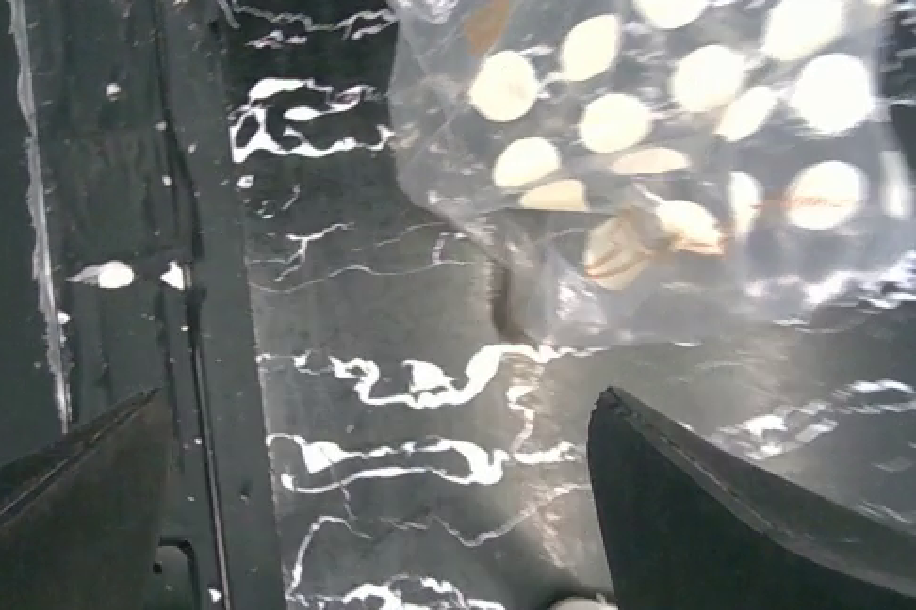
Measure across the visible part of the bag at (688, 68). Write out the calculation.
Real span ≈ 21.0 cm
Opposite edges: (394, 126), (885, 30)
Apparent span = sqrt((885 - 394)^2 + (126 - 30)^2) = 500 px
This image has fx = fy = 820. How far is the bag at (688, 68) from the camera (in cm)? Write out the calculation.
Depth = focal length * real span / apparent span = 820 * 21.0 / 500 = 34.4 cm
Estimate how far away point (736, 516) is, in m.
0.09
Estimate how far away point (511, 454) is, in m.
0.39
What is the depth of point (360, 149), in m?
0.40
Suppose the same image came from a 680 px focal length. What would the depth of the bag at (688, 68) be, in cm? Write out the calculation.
Depth = focal length * real span / apparent span = 680 * 21.0 / 500 = 28.6 cm
